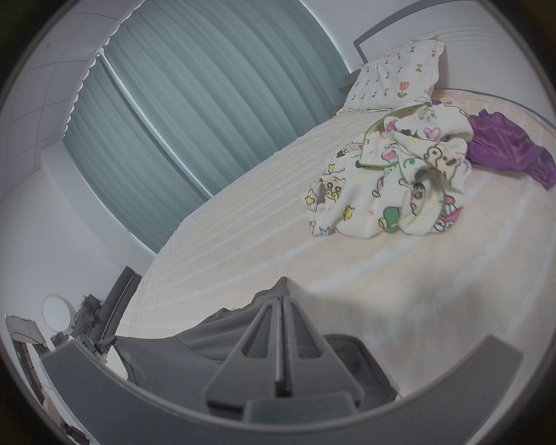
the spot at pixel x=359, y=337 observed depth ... 10.8 centimetres.
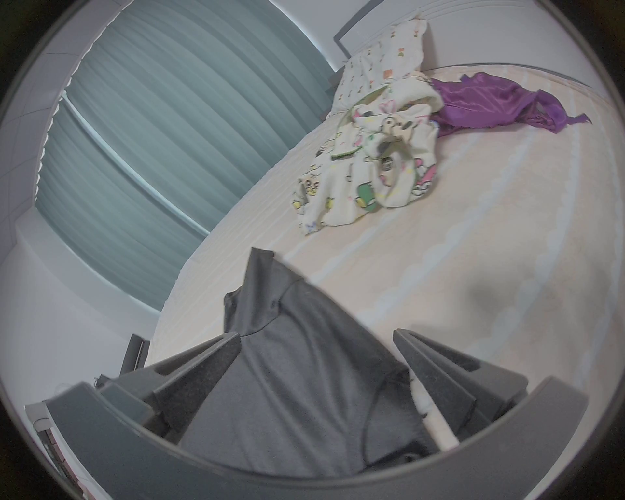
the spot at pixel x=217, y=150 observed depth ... 110.6 centimetres.
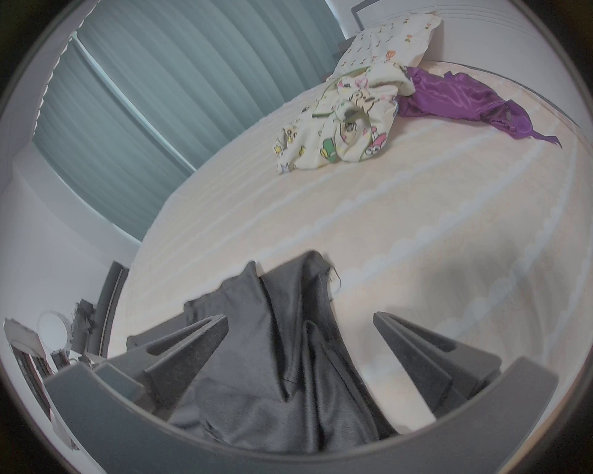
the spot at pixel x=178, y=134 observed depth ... 106.6 centimetres.
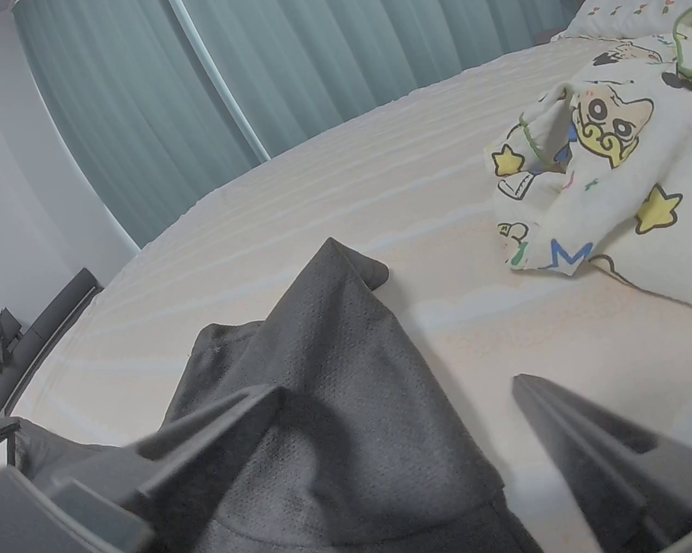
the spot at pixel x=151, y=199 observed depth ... 176.9 centimetres.
